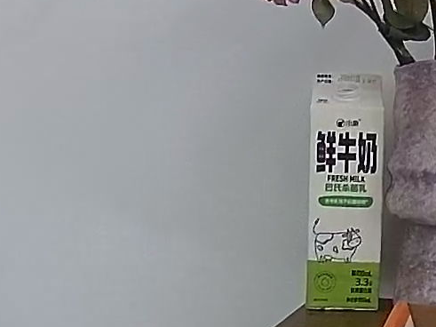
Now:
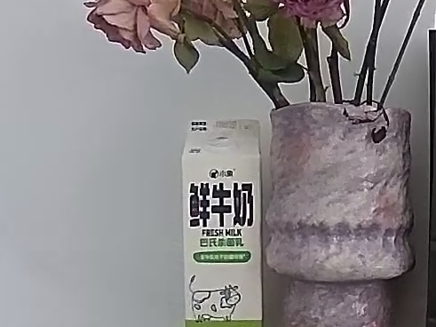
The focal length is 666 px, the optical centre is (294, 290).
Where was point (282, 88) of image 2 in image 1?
[408, 46]
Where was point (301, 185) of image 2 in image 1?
[426, 135]
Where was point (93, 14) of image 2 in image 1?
out of view
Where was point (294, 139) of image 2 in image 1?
[420, 93]
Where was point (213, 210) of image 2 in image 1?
[339, 157]
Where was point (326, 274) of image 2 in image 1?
out of view
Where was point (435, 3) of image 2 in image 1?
out of view
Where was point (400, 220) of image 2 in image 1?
out of view
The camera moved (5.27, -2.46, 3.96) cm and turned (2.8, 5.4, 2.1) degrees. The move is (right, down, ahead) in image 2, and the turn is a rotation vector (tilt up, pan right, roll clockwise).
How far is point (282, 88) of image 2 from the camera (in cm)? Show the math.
Same point in image 1: (408, 46)
Lens distortion: too large to triangulate
Estimated depth ≈ 59.4 cm
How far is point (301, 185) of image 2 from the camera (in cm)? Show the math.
Same point in image 1: (426, 135)
Lens distortion: too large to triangulate
Estimated depth ≈ 55.7 cm
